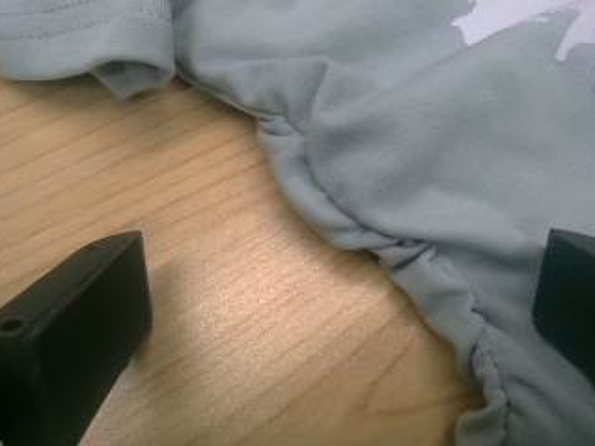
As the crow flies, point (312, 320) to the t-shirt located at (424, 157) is 47 millimetres.
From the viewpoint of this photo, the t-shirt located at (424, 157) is 92 millimetres away.
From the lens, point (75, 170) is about 116 millimetres away.
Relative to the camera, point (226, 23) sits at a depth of 110 millimetres.
